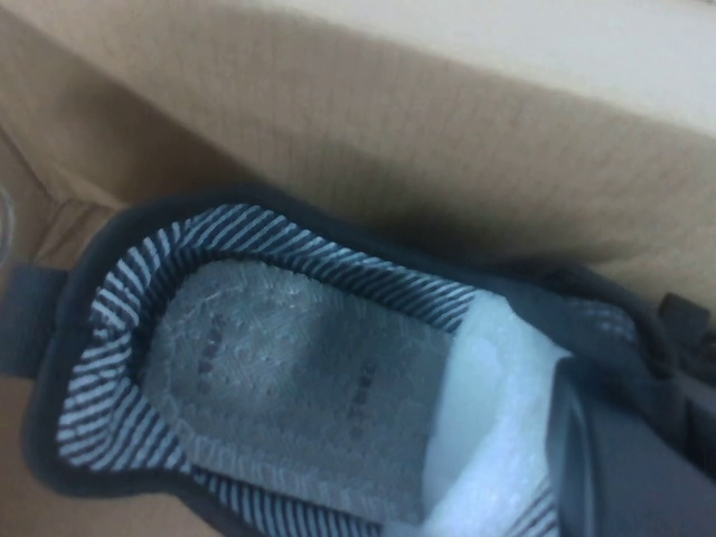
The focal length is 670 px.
Input: Give me the direct distance from the spot at pixel (578, 366) to the spot at pixel (682, 437). Answer in centimeters. No need to be exact.
Output: 2
Input: farther from camera: the spot at pixel (672, 510) than the spot at pixel (586, 407)?
Output: no
Input: What depth would a depth sensor at the camera report for the spot at pixel (682, 437)? Answer in centimeters. No need to be exact.
Output: 9
Input: How long would a straight line from the spot at pixel (647, 414) to the spot at pixel (672, 510) be? Answer in centimeters. No need to be exact.
Output: 2
